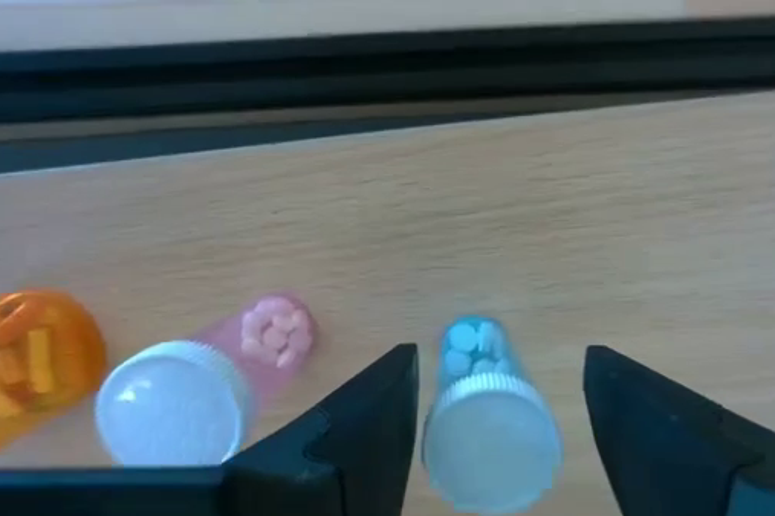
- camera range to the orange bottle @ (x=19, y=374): 138 millimeters.
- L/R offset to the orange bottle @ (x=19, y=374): Left: 134 millimeters.
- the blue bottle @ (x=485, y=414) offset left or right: Left: 5 millimeters.
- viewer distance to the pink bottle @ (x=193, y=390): 88 millimeters.
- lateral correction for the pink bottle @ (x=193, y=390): Left.
